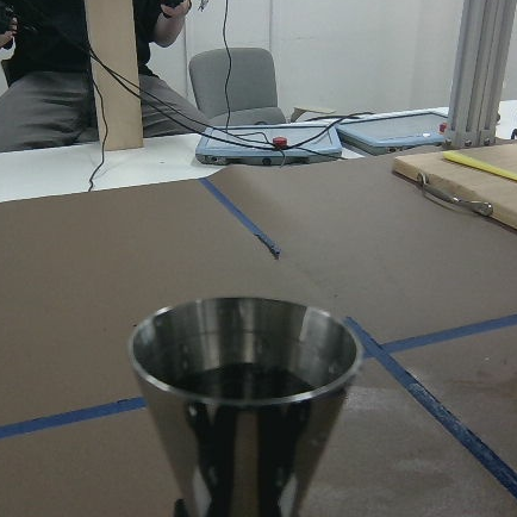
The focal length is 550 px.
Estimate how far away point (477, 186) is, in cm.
59.0
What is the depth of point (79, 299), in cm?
43.8
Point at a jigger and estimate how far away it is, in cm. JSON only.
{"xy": [244, 379], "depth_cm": 14.9}
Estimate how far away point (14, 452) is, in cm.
29.1
